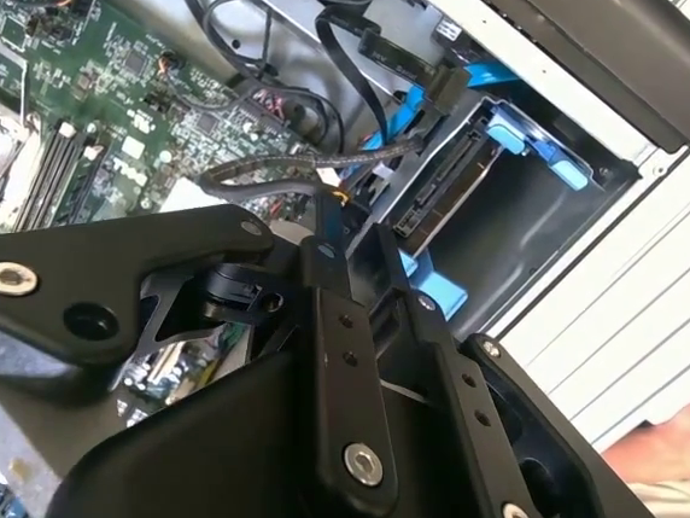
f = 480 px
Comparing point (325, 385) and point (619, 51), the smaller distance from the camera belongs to point (325, 385).
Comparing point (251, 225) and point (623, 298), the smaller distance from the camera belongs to point (251, 225).
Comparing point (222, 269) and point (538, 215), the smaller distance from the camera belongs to point (222, 269).
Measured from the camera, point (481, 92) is 0.190 m away.
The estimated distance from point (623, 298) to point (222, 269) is 0.388 m.
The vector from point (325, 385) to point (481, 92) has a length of 0.154 m.
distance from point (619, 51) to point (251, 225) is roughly 0.144 m
